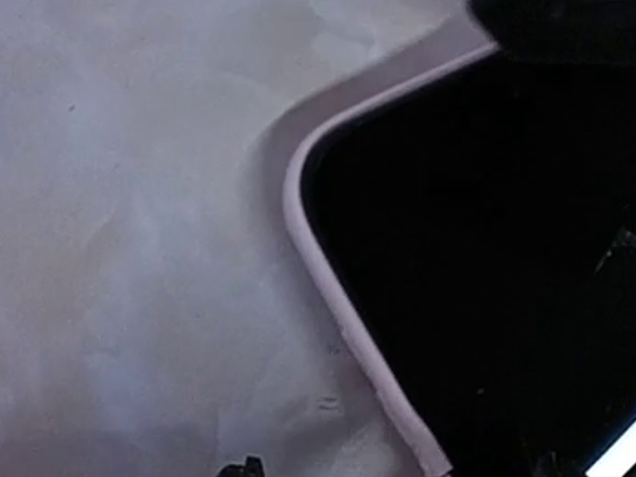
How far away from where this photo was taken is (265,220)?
4.59 inches

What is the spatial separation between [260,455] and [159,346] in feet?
0.085

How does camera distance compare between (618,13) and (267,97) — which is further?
(267,97)

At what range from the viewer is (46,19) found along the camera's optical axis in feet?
0.382

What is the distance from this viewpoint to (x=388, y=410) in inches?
4.50

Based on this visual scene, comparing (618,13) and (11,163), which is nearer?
(618,13)

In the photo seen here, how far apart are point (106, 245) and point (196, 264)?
0.017m

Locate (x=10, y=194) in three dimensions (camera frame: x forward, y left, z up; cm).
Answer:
(11.2, 5.8, 0.7)

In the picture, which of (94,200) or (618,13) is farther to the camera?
(94,200)

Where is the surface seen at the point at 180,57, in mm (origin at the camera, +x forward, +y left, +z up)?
(119, 27, 34)

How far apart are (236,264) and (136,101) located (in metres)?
0.036

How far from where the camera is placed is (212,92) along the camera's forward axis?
0.389 ft

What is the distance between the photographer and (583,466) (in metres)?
0.104

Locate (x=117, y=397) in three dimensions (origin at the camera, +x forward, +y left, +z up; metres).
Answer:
(0.109, 0.036, -0.028)

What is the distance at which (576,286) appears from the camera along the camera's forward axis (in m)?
0.108

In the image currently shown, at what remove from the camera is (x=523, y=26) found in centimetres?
10.2

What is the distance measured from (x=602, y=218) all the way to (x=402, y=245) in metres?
0.038

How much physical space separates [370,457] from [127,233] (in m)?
0.059

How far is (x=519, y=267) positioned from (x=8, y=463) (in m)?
0.099

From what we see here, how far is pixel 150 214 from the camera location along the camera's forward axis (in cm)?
11.4

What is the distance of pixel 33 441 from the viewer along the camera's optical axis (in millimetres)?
106
